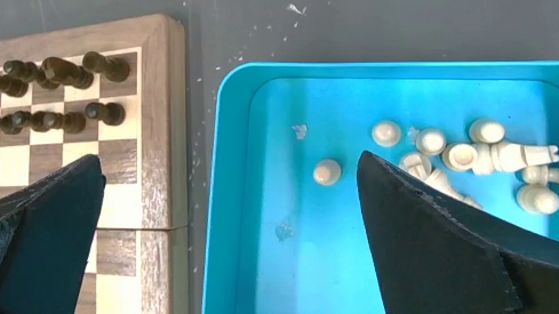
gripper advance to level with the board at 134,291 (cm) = 1
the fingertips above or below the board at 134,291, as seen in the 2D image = above
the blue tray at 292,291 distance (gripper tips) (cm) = 16
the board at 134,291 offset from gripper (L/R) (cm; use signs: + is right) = -6
